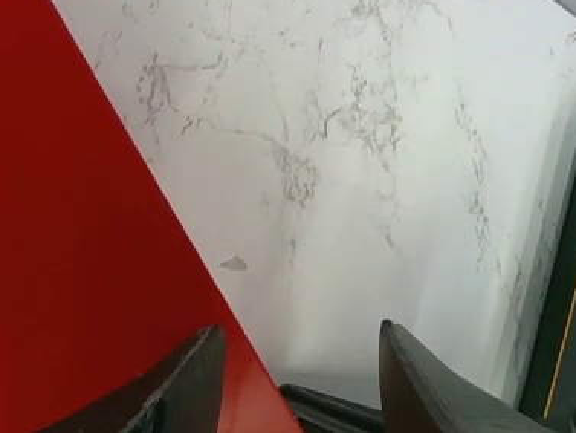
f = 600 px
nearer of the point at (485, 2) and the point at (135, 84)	The point at (135, 84).
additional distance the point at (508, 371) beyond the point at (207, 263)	8 centimetres.
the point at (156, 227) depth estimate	14 centimetres.
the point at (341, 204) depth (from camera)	26 centimetres.
